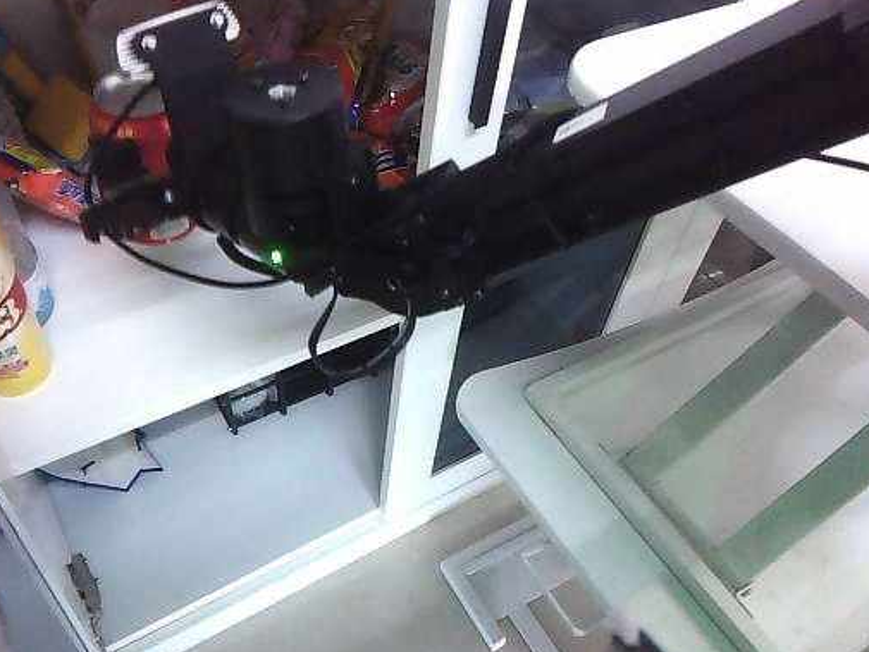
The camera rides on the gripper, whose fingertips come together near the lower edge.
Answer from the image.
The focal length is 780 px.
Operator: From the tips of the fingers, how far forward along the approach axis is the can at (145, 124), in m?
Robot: About 0.42 m.
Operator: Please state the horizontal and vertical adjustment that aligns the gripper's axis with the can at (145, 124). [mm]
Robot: Shift 141 mm left and 53 mm down.
